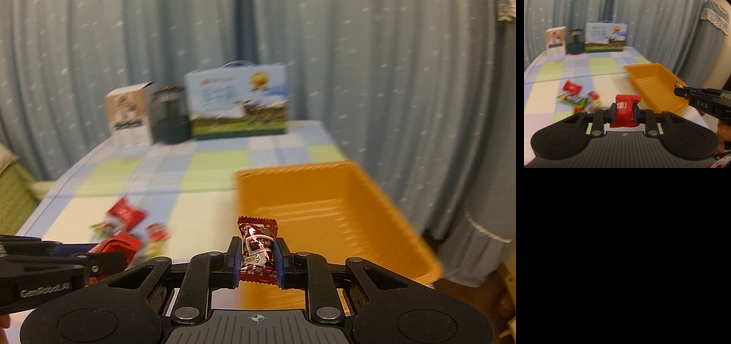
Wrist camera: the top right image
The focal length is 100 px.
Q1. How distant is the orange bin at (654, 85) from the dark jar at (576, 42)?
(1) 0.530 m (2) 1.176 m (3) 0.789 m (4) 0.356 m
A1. 1

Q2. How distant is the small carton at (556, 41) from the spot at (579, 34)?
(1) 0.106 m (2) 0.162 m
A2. 2

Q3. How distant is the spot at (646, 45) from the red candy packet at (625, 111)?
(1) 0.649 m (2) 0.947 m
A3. 2

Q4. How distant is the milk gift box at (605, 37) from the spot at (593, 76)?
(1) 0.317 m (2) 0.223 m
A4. 1

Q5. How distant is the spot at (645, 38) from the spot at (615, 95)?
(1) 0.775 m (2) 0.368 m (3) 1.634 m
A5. 1

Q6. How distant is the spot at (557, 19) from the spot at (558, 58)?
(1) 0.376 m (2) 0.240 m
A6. 1

